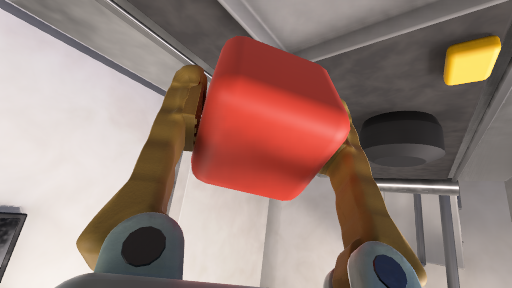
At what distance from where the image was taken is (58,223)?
5.583 ft

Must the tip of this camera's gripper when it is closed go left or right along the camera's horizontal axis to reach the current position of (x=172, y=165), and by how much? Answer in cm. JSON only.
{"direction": "left", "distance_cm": 3.2}

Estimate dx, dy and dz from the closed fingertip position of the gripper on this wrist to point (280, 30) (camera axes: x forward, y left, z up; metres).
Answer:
(0.236, -0.036, 0.160)

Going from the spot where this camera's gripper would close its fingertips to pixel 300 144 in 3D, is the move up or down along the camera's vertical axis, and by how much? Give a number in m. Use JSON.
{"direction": "down", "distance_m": 0.023}

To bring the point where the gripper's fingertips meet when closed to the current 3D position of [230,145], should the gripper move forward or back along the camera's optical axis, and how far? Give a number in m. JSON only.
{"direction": "back", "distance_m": 0.042}

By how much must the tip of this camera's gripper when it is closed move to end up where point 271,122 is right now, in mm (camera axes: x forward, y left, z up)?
(-50, -2, -15)

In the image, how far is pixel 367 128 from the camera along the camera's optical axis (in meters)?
0.623

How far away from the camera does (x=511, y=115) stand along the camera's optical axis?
0.555 meters

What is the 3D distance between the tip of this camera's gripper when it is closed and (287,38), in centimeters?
29.8

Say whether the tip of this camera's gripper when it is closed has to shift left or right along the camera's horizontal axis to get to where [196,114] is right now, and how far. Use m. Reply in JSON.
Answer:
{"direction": "left", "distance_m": 0.029}

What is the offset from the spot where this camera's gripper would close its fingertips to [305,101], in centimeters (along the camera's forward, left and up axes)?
(-4.8, -1.5, -0.7)

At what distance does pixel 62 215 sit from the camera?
5.654ft

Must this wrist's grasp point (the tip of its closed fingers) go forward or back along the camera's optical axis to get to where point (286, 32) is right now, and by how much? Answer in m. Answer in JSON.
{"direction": "forward", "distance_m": 0.238}

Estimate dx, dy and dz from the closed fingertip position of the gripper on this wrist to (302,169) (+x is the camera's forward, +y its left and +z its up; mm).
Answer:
(-33, -17, -34)

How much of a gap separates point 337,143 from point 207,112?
52mm

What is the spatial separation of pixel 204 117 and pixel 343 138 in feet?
0.181

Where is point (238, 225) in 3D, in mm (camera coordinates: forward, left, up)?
(3010, 229, -1065)

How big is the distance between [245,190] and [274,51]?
0.069 metres

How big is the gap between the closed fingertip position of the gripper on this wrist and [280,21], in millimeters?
276

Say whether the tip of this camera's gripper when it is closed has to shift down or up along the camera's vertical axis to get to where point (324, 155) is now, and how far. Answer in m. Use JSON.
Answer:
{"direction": "down", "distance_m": 0.027}
